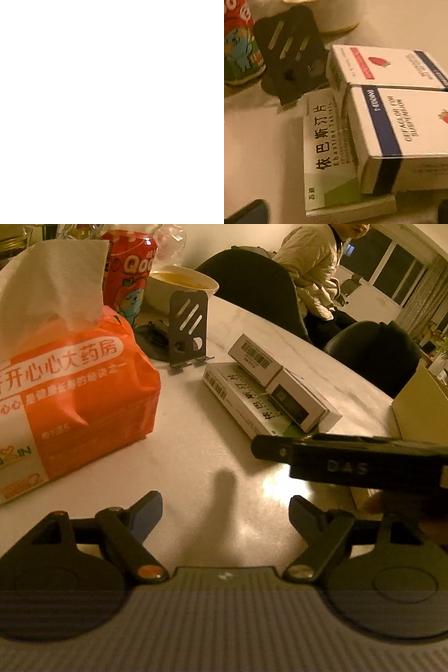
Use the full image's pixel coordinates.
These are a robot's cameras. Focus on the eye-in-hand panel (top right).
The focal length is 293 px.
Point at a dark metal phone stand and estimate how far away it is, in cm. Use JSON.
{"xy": [292, 52], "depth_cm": 25.6}
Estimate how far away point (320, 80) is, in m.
0.27
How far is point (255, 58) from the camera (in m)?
0.29
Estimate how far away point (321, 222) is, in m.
0.16
